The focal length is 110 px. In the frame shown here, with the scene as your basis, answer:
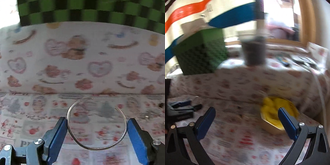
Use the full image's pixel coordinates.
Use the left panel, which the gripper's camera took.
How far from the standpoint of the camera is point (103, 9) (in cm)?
8.8

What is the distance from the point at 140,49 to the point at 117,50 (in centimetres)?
3.3

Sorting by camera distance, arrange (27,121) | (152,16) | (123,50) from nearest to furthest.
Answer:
1. (152,16)
2. (123,50)
3. (27,121)

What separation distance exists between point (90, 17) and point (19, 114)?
0.615 feet

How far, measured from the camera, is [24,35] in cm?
12.5

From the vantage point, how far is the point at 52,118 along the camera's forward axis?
0.17m

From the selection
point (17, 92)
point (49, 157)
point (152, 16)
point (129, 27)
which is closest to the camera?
point (49, 157)

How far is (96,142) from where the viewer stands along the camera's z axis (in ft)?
0.49

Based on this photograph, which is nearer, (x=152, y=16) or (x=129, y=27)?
(x=152, y=16)

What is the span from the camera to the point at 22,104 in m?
0.19

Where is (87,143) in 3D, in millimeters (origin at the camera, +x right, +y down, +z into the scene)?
(6, 88, 147)

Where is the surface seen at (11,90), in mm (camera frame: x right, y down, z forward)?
(-149, 13, 202)

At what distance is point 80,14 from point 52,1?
0.098 ft

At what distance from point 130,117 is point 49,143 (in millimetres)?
151

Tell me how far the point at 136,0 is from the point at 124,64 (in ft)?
0.33

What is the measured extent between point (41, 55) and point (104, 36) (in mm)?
88

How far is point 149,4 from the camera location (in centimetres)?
7.6

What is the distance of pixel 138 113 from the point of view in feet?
0.60

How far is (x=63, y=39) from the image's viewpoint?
0.13 m

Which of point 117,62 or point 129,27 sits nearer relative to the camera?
point 129,27

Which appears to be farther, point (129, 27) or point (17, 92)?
point (17, 92)

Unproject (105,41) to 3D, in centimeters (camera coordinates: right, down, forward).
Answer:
(2.9, -5.3, 13.5)

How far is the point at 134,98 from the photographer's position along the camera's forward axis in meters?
0.20
